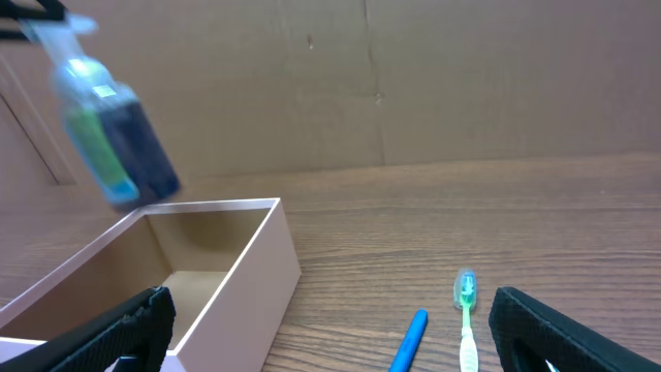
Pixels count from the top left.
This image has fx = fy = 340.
- Estimate the extra distance from the camera to the spot at (508,197) compared with the spot at (143,303). Give it in centimetres. Round it. Answer in JSON.
- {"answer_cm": 38}
- Compute the depth of the spot at (84,286) in camera coordinates. Give it in centimetres. Round it. Answer in JSON.
- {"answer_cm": 33}
- What's farther from the viewpoint: the spot at (322,135) or the spot at (395,19)? Answer in JSON.
- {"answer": "spot at (322,135)"}
